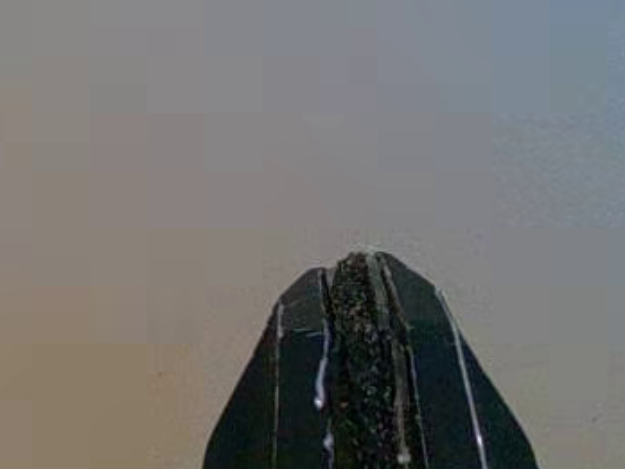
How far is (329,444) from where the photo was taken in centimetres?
7.4

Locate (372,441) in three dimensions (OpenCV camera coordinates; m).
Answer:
(0.006, 0.020, 0.074)

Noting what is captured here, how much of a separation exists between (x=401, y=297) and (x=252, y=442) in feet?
0.08

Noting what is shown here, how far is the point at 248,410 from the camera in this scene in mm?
81

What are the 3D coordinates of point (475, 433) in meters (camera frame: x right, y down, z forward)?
(0.016, 0.020, 0.074)

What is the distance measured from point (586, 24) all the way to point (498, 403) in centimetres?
13.4

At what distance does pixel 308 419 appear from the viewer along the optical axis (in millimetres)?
77

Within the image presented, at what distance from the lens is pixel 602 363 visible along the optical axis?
10.12 inches

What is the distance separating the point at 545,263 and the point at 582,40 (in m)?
0.07

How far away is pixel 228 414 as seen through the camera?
0.271 ft

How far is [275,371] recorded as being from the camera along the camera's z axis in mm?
82

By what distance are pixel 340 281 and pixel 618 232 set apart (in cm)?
15.4

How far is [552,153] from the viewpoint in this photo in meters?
0.21

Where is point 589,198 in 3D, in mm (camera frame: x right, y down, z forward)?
(79, -10, 215)

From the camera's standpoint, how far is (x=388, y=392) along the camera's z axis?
0.255 feet

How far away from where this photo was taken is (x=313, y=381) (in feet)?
0.26
